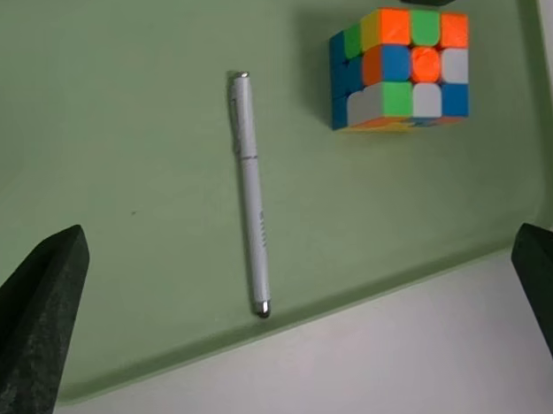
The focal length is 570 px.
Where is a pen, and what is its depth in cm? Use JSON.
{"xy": [250, 191], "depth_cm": 33.0}
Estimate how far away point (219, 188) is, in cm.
32.6
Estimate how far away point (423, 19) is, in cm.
29.3
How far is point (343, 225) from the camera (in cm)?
35.3
